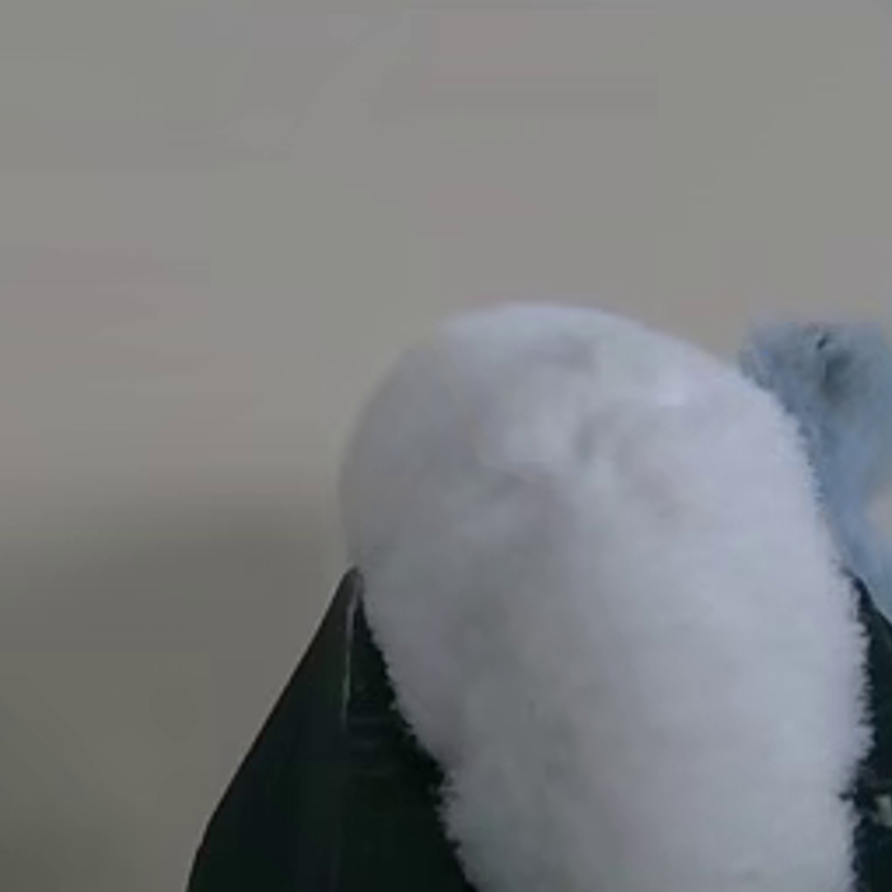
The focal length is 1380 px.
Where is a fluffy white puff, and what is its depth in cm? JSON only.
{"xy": [610, 599], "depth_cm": 6.5}
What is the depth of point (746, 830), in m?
0.061
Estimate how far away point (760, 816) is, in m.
0.061
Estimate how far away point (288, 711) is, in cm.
7.4
